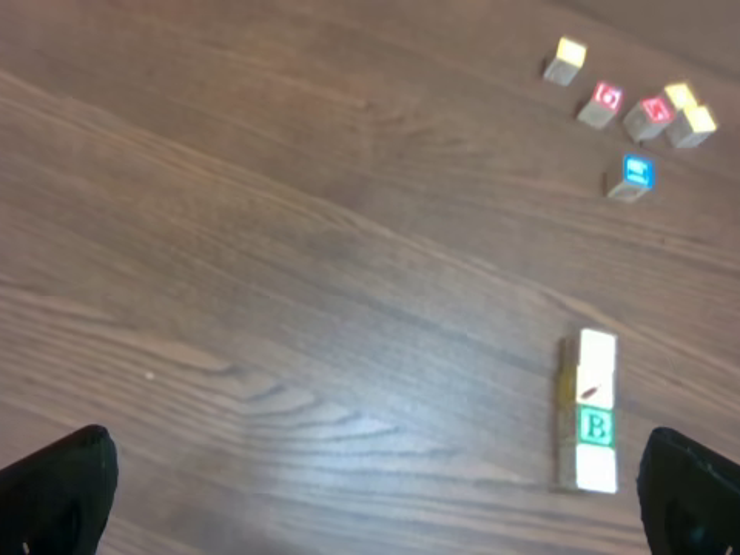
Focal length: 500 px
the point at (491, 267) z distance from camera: 0.447 m
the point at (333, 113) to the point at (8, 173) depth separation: 0.077 m
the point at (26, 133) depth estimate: 0.416 m
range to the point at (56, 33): 0.457 m
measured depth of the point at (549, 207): 0.482 m
